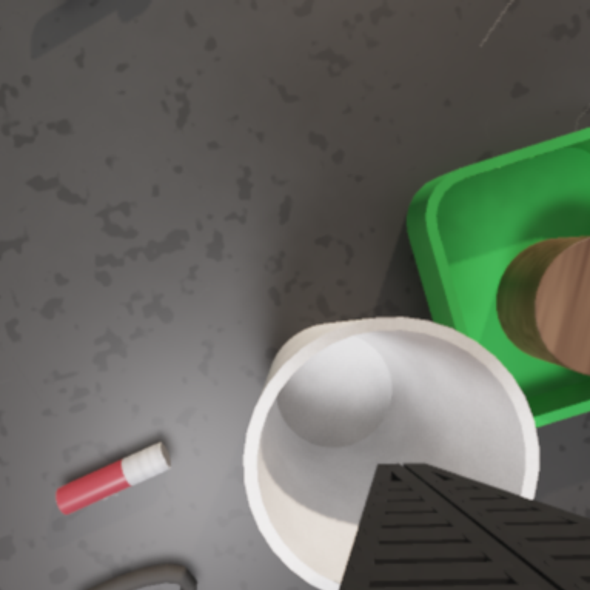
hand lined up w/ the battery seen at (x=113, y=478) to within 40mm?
Nope.
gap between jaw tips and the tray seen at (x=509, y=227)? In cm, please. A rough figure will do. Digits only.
13
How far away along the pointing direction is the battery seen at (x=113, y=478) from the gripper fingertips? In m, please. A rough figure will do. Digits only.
0.08
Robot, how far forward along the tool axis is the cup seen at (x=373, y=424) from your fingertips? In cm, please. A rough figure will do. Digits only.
9
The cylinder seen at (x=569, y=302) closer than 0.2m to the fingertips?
Yep.
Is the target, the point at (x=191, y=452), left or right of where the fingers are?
left
